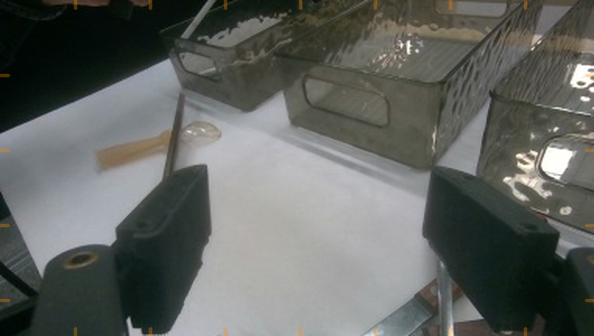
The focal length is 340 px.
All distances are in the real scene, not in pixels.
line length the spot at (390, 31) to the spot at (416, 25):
0.048 m
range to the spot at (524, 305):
0.070 m
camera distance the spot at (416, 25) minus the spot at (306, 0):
-0.102 m
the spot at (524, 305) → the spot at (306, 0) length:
0.581 m
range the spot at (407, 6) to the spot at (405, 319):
0.406 m
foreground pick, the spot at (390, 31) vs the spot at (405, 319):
the spot at (405, 319)
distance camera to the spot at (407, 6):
0.446 m
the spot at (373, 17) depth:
0.401 m
